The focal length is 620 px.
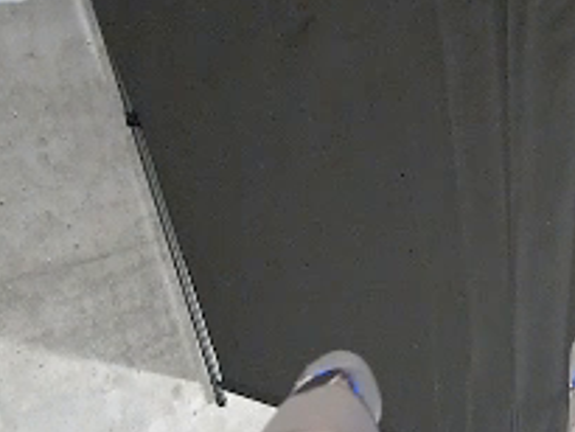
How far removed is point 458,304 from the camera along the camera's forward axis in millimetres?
978

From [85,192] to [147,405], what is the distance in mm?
420

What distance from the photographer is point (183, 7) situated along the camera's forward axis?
1.207 metres

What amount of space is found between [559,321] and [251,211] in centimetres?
61.9

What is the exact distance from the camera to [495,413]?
98.2 centimetres

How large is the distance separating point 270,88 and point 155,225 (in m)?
0.478

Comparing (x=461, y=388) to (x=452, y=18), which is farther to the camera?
(x=461, y=388)

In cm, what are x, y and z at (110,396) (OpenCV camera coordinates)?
(-33.4, 34.4, 141.7)

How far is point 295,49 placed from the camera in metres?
1.065

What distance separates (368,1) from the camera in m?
0.940

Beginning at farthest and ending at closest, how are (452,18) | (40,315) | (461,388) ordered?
1. (40,315)
2. (461,388)
3. (452,18)

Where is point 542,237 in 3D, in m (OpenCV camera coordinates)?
(0.356, 0.018, 0.845)

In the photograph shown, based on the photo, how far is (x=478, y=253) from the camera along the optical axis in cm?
92.9

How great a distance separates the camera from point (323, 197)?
1118 millimetres

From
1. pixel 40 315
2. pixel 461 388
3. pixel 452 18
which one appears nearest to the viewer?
pixel 452 18

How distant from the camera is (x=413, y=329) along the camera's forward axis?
106.1cm

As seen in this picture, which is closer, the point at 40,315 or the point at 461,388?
the point at 461,388

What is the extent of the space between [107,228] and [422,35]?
767 mm

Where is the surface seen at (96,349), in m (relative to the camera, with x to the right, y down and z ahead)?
(-0.347, 0.250, 1.399)

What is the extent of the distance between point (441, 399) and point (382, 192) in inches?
13.70

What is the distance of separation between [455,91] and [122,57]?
70.1 centimetres

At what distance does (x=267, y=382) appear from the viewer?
1.405 metres
